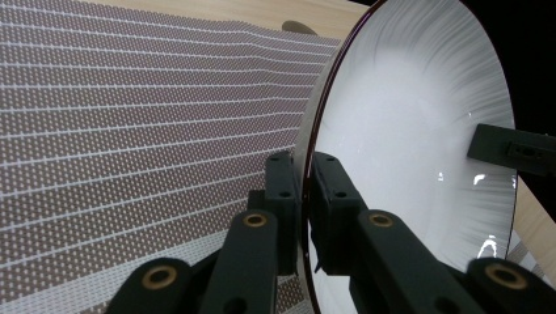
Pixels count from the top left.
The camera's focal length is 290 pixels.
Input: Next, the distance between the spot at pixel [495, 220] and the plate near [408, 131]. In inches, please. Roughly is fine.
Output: Roughly 3 in
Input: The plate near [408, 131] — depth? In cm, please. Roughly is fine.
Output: Roughly 18 cm
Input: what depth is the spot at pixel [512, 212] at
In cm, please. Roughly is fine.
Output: Roughly 18 cm
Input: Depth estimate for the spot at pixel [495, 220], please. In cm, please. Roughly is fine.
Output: Roughly 19 cm
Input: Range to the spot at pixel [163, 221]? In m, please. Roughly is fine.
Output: Roughly 0.13 m
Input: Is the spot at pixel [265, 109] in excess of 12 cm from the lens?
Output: Yes
